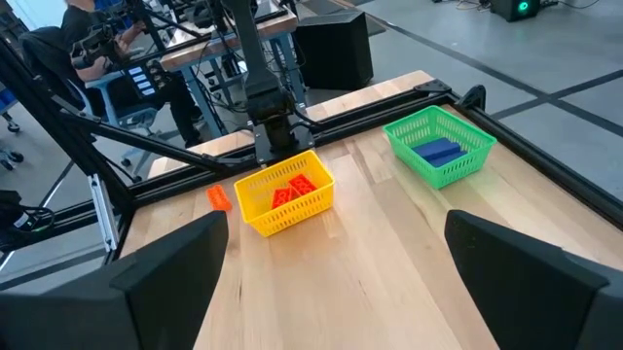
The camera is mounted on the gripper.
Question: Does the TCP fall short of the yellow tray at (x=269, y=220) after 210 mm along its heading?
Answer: yes

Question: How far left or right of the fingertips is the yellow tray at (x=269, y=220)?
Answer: left 75 mm

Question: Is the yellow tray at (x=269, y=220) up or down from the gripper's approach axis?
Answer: down

